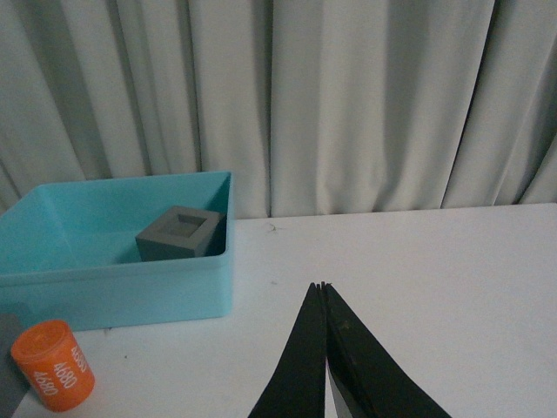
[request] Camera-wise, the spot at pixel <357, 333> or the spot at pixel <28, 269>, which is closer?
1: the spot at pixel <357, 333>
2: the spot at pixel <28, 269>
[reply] 1
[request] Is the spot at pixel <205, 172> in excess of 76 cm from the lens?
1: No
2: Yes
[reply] 1
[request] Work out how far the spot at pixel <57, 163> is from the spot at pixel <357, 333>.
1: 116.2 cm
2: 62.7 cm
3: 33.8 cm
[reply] 2
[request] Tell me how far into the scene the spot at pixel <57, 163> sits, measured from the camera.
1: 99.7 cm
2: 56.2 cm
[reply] 2
